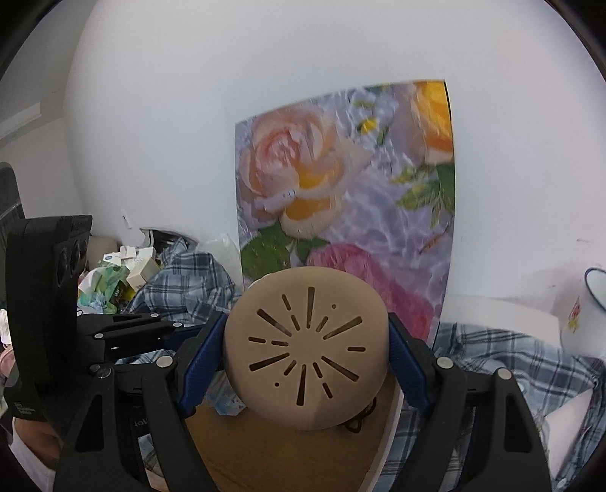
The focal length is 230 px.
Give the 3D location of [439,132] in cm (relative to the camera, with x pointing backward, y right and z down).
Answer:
(-17.0, 12.9, -11.4)

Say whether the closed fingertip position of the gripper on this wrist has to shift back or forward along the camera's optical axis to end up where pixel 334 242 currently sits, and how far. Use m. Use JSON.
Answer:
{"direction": "forward", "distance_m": 0.134}

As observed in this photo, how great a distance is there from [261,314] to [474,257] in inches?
11.99

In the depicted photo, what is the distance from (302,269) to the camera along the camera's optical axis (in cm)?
11.2

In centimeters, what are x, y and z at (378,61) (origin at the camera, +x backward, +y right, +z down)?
(-20.2, 9.3, -23.5)

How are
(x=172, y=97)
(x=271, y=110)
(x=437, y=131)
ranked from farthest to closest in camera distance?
1. (x=172, y=97)
2. (x=271, y=110)
3. (x=437, y=131)

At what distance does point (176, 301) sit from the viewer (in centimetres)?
35.8

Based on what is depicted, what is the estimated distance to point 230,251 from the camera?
1.588ft

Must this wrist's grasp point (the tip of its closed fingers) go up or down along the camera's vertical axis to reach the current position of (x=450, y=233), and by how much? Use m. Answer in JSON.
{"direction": "up", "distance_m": 0.055}

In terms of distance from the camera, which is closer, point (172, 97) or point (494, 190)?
point (494, 190)

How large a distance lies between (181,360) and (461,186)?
1.032ft

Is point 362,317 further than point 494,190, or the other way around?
point 494,190

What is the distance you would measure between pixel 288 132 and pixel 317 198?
0.094m

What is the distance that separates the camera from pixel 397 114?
188mm

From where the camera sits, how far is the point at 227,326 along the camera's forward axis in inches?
4.06

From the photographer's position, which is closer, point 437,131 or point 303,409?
point 303,409

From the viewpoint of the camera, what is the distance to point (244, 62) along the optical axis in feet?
0.901

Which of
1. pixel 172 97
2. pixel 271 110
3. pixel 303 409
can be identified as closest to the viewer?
pixel 303 409

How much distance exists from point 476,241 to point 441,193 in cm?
13.0

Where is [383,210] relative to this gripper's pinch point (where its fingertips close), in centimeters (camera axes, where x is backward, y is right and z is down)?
(-9.4, 8.1, -7.9)

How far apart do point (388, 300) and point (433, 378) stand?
0.183 m

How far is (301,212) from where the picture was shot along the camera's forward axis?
0.921 ft

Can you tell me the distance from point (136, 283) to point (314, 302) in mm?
467

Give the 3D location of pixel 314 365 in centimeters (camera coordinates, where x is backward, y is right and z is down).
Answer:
(-9.3, 0.5, 4.9)

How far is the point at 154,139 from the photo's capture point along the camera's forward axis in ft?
1.537

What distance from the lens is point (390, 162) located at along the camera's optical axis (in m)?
0.206

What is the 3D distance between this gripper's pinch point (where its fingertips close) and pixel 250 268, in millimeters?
242
